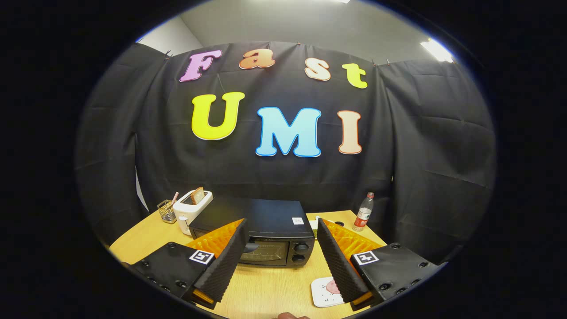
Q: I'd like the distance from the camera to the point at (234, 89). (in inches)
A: 26.4 in
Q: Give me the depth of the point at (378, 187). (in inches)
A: 30.0 in
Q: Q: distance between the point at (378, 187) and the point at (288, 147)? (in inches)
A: 24.8 in
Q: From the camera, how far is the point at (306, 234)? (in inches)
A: 12.4 in
